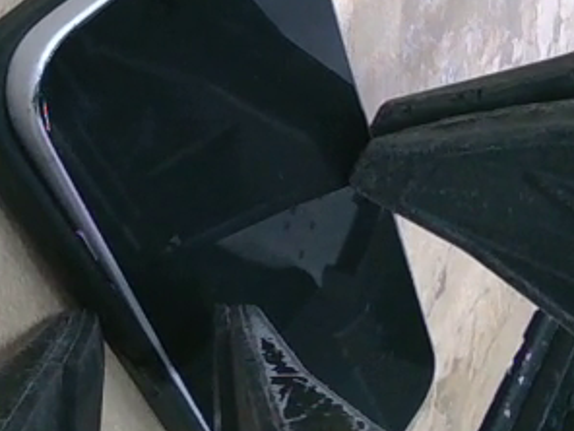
- Tell me the distance from the camera to the spot at pixel x=346, y=245.
Options: 0.122m | 0.190m
- 0.190m
- which of the spot at pixel x=355, y=430 and the spot at pixel x=361, y=63 does the camera see from farther away
Options: the spot at pixel x=361, y=63 | the spot at pixel x=355, y=430
- the spot at pixel x=361, y=63
- By how much does the camera's distance to the spot at pixel x=388, y=10 exceed its distance to the spot at pixel x=557, y=167?
Options: 0.168m | 0.066m | 0.105m
- 0.066m
- How much distance separates the camera from the spot at pixel x=392, y=8?
Options: 0.224m | 0.103m
- 0.224m
- Camera distance of the spot at pixel x=526, y=171?
Options: 0.288m | 0.159m
- 0.159m
- distance the spot at pixel x=392, y=8 and the spot at pixel x=355, y=430
Options: 0.155m | 0.238m
- 0.155m
